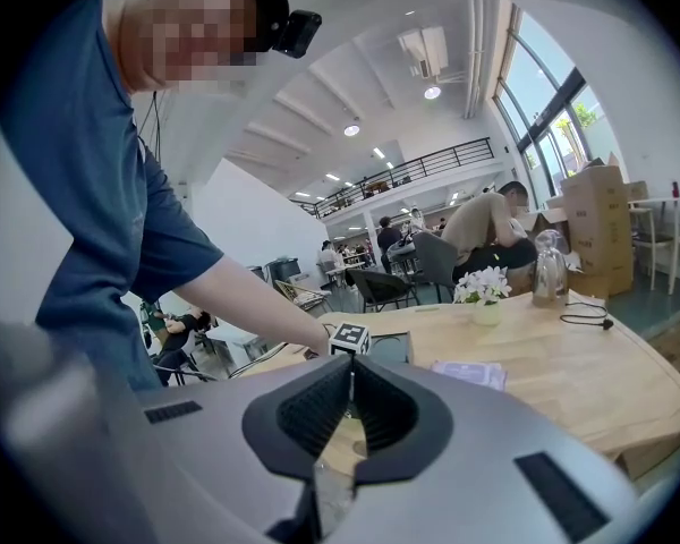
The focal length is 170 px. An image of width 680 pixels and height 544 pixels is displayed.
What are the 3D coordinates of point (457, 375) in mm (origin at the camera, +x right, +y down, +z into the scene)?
(235, 213, 272)

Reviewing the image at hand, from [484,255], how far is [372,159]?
6133mm

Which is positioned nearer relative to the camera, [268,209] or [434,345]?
[434,345]

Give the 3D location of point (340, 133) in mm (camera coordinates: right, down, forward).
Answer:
(-38, -4465, 4615)

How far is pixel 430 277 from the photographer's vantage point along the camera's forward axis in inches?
50.74

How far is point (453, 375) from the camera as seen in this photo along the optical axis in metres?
0.277

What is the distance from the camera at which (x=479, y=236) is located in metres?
0.862

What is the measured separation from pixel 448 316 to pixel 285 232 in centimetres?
377.2

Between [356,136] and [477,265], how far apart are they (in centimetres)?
585.8

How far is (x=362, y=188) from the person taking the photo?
19.437 ft

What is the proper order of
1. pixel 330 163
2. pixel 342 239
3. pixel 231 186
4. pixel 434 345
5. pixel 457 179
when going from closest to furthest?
pixel 434 345
pixel 231 186
pixel 457 179
pixel 330 163
pixel 342 239

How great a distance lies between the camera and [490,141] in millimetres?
3181

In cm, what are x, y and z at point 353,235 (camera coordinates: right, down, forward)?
(50.4, -144.6, 658.7)

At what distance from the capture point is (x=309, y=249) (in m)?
4.555

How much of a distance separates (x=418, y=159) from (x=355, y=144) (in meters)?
2.150

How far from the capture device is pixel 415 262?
2.241m

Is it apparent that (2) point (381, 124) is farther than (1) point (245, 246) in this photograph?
Yes

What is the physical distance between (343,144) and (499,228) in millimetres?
5795

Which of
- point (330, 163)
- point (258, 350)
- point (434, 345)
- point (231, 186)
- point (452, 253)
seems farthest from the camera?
point (330, 163)

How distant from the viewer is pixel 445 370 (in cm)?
30.2

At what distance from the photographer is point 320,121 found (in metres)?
4.065

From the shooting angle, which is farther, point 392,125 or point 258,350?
point 392,125

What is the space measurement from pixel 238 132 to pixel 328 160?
4.552 meters
